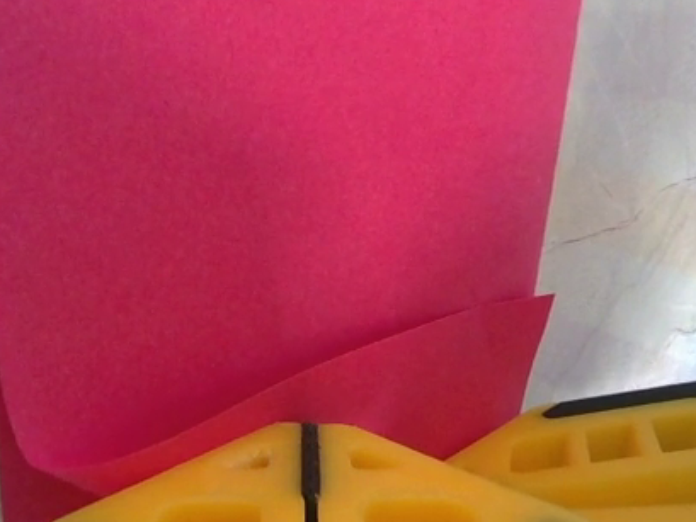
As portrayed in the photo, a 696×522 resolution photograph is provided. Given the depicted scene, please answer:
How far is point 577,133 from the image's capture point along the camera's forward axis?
13.0 centimetres

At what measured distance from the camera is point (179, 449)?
83mm

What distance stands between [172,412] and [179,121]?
3.6 centimetres

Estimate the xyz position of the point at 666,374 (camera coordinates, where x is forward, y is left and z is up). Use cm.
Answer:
(20.3, -9.2, -3.3)

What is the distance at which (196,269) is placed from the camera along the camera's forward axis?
0.079 m

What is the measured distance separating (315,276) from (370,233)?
0.43 inches

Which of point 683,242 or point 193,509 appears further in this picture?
point 683,242

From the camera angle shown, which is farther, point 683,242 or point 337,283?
point 683,242

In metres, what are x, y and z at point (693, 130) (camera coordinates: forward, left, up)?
(0.167, -0.085, 0.032)

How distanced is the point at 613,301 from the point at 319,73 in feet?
0.356

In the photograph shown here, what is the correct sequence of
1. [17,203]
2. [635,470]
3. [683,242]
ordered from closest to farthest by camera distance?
1. [17,203]
2. [635,470]
3. [683,242]

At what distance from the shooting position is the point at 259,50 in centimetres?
7.6

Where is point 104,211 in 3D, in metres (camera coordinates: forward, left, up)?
(0.069, 0.026, 0.005)

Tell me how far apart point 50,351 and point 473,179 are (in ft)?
0.232

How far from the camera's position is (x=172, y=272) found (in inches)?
3.03

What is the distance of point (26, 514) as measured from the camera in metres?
0.073

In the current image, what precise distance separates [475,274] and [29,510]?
7.8 centimetres

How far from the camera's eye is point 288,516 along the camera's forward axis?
6.8 cm

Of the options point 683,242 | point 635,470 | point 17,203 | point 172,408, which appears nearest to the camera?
point 17,203

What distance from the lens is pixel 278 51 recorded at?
0.078m

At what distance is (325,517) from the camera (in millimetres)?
68

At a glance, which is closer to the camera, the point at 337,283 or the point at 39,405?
the point at 39,405

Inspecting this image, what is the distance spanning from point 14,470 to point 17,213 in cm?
2.8
